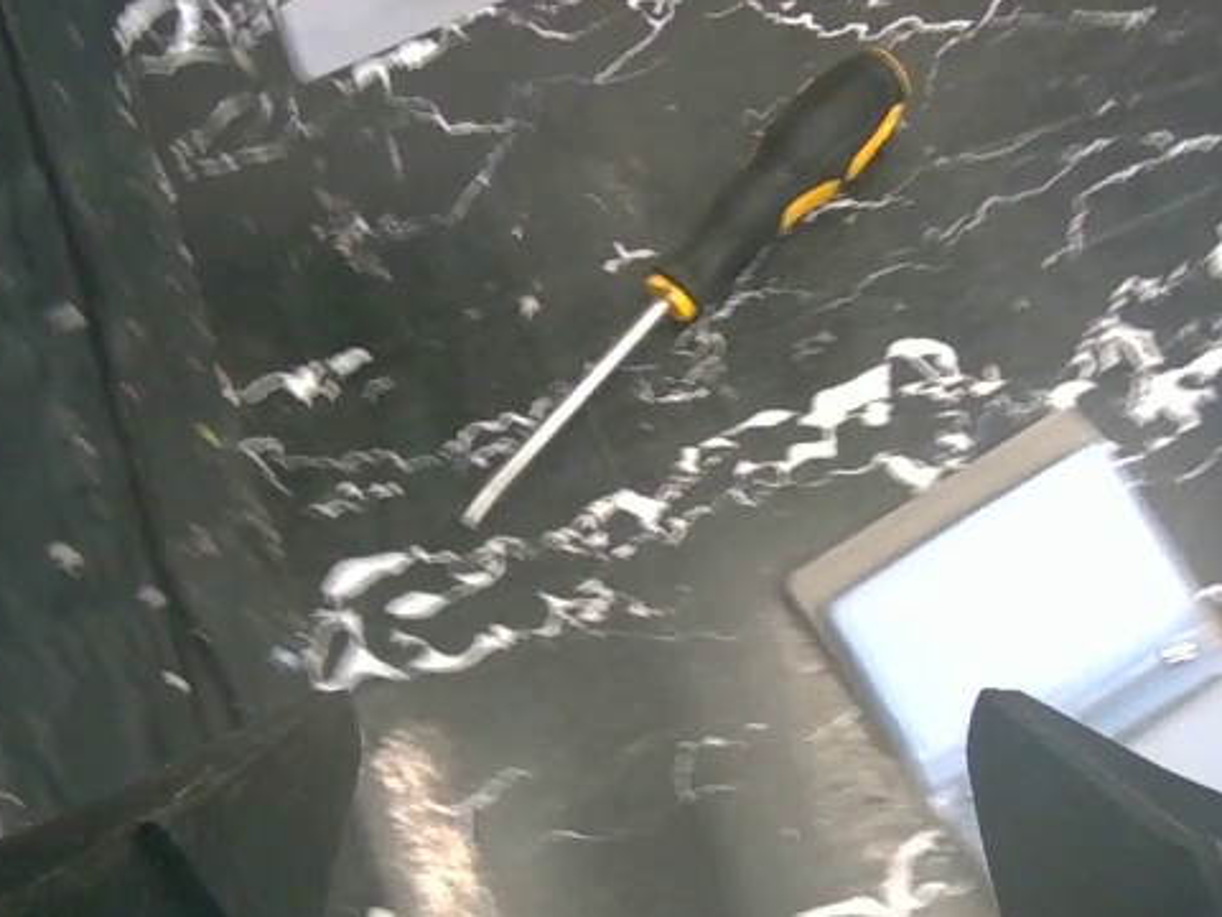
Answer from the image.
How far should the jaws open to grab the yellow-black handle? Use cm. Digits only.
2.4
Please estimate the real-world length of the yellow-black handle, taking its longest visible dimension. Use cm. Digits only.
10.2
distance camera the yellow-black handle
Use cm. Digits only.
32.8
